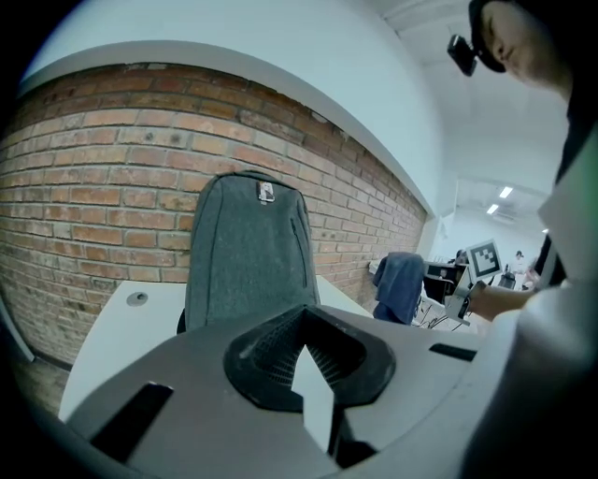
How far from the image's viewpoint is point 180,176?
30.4 centimetres

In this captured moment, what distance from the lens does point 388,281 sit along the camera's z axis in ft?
0.900

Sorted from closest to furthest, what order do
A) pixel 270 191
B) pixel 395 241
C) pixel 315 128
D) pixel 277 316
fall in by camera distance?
pixel 277 316 → pixel 270 191 → pixel 315 128 → pixel 395 241

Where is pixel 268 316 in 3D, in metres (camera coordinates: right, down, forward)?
(-0.022, 0.053, 0.085)

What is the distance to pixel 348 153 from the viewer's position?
583 mm

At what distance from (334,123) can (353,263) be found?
0.738m

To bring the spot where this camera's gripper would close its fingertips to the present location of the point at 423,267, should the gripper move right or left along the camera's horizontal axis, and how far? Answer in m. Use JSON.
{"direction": "right", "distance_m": 0.247}

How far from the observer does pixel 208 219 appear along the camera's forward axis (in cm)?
24.8

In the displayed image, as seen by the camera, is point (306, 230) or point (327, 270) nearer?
point (306, 230)

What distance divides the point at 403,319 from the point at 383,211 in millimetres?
792

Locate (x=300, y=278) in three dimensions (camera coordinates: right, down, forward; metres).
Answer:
(-0.001, 0.083, 0.281)

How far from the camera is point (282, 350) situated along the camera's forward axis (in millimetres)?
76

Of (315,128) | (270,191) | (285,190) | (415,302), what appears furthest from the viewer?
(315,128)

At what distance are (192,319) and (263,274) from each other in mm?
151

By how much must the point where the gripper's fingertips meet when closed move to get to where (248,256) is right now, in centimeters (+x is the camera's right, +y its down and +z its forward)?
(-10.4, -1.9, 13.4)

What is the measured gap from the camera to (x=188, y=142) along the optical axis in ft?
0.936

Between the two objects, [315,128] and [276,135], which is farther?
[315,128]

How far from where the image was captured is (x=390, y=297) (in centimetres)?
26.5

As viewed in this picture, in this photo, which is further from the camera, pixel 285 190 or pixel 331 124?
pixel 331 124

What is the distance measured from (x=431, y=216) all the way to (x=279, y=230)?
2.229 m

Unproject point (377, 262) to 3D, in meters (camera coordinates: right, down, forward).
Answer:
(0.534, 0.175, 0.912)

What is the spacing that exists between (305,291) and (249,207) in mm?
228

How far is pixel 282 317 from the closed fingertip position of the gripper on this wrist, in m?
0.032

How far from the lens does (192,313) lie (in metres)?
0.186

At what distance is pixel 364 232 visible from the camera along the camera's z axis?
80.5cm

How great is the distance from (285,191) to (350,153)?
0.424 meters

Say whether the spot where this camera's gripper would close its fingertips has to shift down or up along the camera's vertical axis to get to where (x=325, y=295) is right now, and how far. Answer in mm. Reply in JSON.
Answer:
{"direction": "down", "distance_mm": 170}
